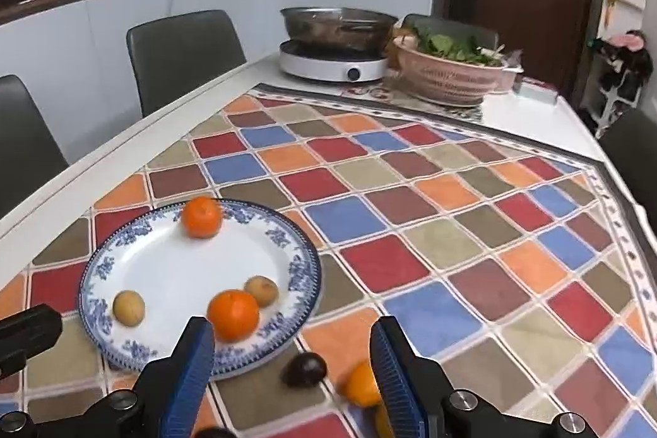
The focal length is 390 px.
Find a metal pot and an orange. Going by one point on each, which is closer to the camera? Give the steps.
Metal pot: pixel (334, 28), depth ≈ 70.5 cm
Orange: pixel (231, 312), depth ≈ 27.4 cm
Depths: 27.4 < 70.5
Answer: orange
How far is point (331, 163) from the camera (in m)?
0.515
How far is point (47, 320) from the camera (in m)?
0.117
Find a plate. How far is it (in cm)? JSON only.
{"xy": [151, 259], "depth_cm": 35.7}
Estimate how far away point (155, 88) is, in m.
0.853
